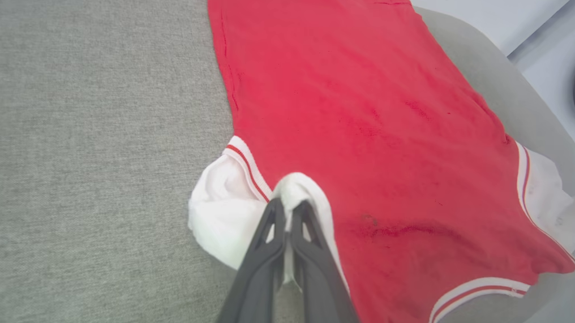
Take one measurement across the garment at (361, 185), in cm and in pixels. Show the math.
Physical size: about 33.0 cm
Opposite edges: (210, 17), (464, 301)
Apparent size = sqrt((464 - 210)^2 + (301 - 17)^2) = 381 px
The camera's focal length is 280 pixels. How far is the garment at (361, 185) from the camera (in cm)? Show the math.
Distance = focal length * physical size / apparent size = 280 * 33.0 / 381 = 24.3 cm
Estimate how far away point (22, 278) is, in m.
0.131
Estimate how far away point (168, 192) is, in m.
0.172
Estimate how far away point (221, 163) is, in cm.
18.2
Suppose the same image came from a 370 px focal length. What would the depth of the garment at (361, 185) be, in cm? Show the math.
Distance = focal length * physical size / apparent size = 370 * 33.0 / 381 = 32.0 cm
